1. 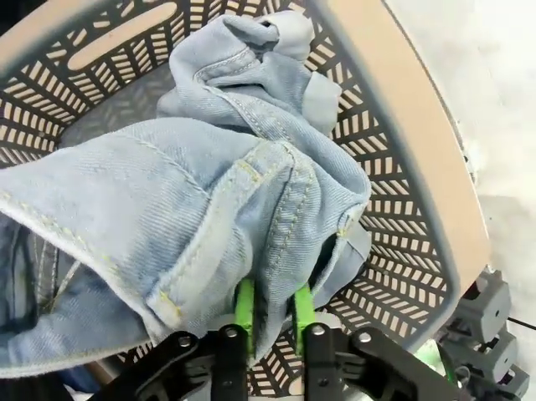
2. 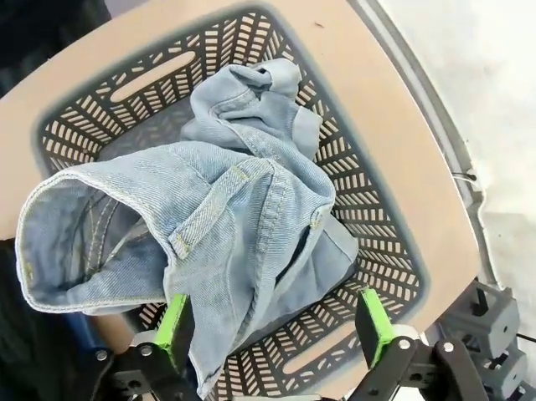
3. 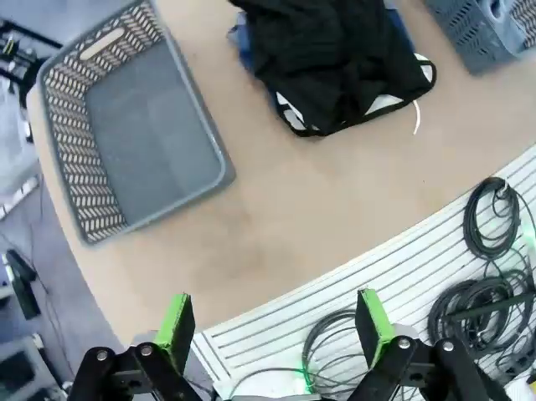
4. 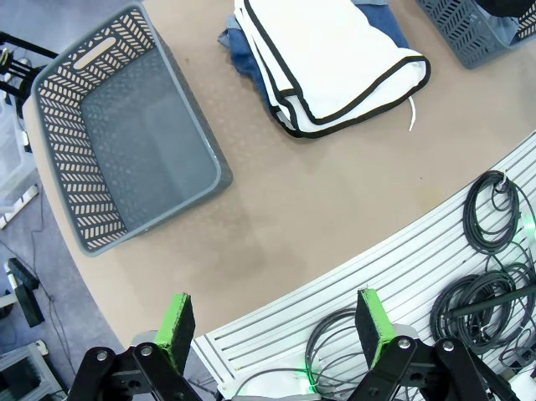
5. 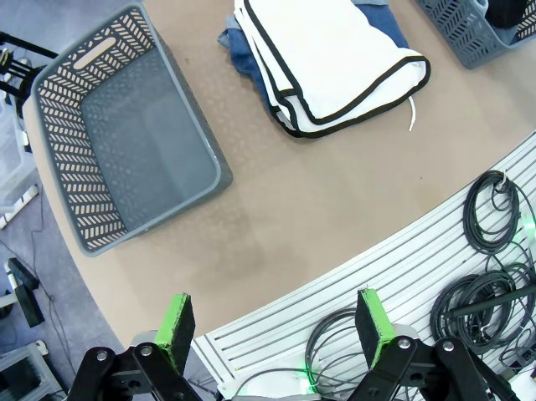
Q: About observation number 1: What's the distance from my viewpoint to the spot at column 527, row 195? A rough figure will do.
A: Approx. 42 inches
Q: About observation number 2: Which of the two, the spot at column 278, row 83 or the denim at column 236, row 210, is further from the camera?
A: The spot at column 278, row 83
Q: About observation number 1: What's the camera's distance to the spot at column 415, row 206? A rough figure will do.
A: Approx. 8 inches
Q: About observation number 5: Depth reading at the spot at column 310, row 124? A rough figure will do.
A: Approx. 16 inches
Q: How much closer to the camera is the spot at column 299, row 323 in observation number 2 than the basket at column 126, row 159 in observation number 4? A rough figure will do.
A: 6 inches
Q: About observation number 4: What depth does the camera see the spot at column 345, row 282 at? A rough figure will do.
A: Approx. 23 inches
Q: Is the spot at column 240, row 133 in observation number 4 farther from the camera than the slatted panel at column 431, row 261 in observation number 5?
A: No
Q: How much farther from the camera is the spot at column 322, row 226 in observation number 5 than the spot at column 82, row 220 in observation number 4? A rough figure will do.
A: 3 inches
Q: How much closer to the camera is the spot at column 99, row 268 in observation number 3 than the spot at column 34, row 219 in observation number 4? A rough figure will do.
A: 39 inches
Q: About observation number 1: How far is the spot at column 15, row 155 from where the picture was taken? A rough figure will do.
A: Approx. 6 inches
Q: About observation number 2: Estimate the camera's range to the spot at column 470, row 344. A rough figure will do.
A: Approx. 51 inches
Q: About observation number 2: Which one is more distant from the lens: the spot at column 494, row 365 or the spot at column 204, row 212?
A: The spot at column 494, row 365
